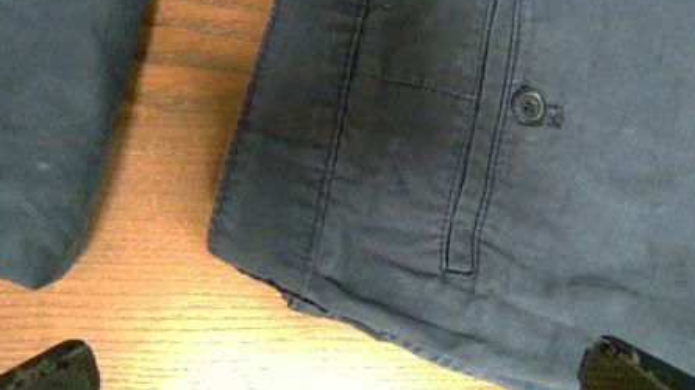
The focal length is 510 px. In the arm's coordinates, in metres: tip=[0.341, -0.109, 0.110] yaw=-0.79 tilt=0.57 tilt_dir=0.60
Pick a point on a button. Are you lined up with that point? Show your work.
Button: pixel (527, 102)
Going straight down, the gripper lands at: (309, 298)
Gap right in the picture ≈ 0.087 m
Gap up in the picture ≈ 0.079 m
Picture right, in the arm's axes = (cos(yaw), sin(yaw)) = (cos(-0.79), sin(-0.79)) = (0.704, -0.710)
Picture up, in the arm's axes = (-sin(yaw), cos(yaw)) = (0.710, 0.704)
Move = gap right * picture right + gap up * picture up = 0.087 * (0.704, -0.710) + 0.079 * (0.710, 0.704) = (0.117, -0.006) m
New position = tip + move = (0.341, -0.109) + (0.117, -0.006) = (0.458, -0.115) m
Distance to move = sqrt(0.117^2 + (-0.006)^2) = 0.117 m
Lined up (within 0.02 m)? 0.117 >= 0.02, so no
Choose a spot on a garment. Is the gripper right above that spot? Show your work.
Garment: pixel (530, 172)
Going straight down, the gripper lands at: (309, 298)
Gap right in the picture ≈ 0.087 m
Gap up in the picture ≈ 0.050 m
Picture right, in the arm's axes = (cos(yaw), sin(yaw)) = (cos(-0.79), sin(-0.79)) = (0.704, -0.710)
Picture up, in the arm's axes = (-sin(yaw), cos(yaw)) = (0.710, 0.704)
Move = gap right * picture right + gap up * picture up = 0.087 * (0.704, -0.710) + 0.050 * (0.710, 0.704) = (0.097, -0.027) m
New position = tip + move = (0.341, -0.109) + (0.097, -0.027) = (0.438, -0.136) m
Distance to move = sqrt(0.097^2 + (-0.027)^2) = 0.101 m
Lined up (within 0.02 m)? 0.101 >= 0.02, so no
